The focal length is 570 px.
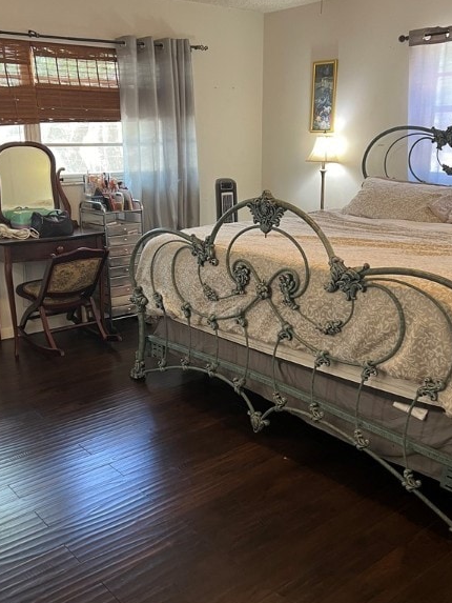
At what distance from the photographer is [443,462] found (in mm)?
2022

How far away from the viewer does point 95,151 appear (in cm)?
443

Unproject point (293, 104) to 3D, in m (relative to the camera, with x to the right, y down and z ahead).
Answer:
(0.62, -1.79, 5.15)

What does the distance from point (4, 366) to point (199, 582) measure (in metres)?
2.28

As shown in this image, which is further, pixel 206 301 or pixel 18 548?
pixel 206 301

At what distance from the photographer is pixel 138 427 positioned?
2851 millimetres

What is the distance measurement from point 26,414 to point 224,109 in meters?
3.34

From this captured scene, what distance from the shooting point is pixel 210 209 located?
527cm

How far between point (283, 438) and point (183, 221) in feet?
8.33

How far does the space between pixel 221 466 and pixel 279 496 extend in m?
0.32

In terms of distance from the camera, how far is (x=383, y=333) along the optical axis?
2.10 meters

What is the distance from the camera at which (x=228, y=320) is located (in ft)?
9.07

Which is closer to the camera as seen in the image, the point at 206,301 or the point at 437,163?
the point at 206,301

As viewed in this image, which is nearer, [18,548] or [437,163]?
[18,548]

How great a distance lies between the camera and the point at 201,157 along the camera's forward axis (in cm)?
508

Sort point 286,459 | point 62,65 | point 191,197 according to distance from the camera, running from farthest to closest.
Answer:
point 191,197
point 62,65
point 286,459

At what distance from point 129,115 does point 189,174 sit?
0.69m

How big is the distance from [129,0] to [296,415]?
3491 millimetres

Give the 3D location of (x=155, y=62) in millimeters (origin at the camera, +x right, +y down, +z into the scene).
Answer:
(-552, -1854, 4396)

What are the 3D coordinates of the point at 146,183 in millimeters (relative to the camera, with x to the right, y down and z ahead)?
(-640, -949, 4564)

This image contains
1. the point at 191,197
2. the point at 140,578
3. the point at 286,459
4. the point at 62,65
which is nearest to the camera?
the point at 140,578

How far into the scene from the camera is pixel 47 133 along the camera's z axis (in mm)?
4158

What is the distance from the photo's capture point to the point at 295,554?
6.48 feet
